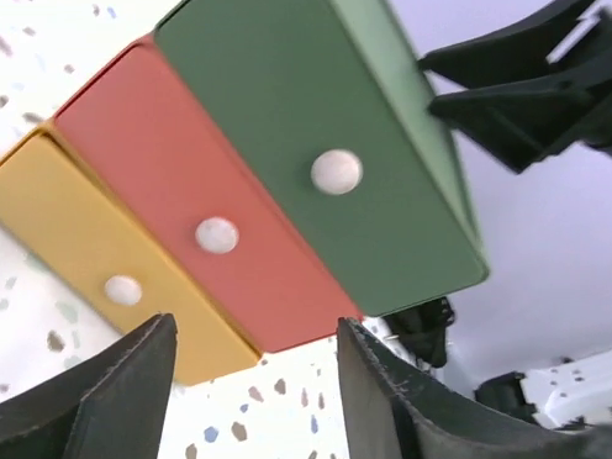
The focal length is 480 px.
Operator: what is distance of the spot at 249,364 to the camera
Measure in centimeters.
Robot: Somewhere near 30.5 cm.
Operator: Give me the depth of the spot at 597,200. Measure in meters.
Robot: Looks like 0.794 m.
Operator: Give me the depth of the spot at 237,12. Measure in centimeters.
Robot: Maybe 18.9 cm.
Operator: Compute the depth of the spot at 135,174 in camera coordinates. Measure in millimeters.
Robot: The depth is 241 mm.
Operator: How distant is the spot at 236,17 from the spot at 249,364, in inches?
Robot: Roughly 8.1 in in a straight line.
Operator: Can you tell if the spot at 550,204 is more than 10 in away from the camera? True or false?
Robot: True
